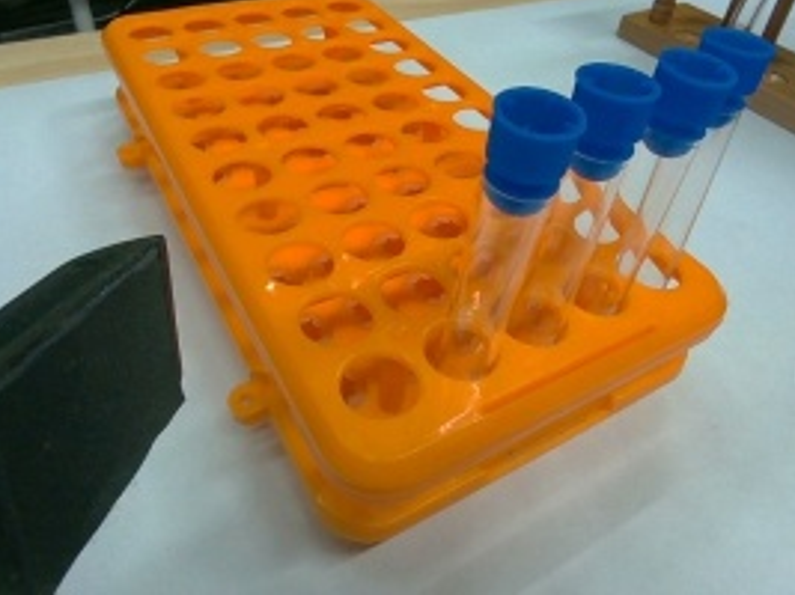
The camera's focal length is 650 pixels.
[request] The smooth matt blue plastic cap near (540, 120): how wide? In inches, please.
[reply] 0.5 in
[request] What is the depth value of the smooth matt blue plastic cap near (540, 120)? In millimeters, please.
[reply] 117 mm
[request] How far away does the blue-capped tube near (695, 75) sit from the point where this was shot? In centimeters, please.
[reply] 13.9 cm
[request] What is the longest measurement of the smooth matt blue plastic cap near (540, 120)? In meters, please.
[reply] 0.022 m
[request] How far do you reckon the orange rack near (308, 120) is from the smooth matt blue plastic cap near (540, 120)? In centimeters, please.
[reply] 13.4 cm
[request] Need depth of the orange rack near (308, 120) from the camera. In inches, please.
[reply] 9.2 in
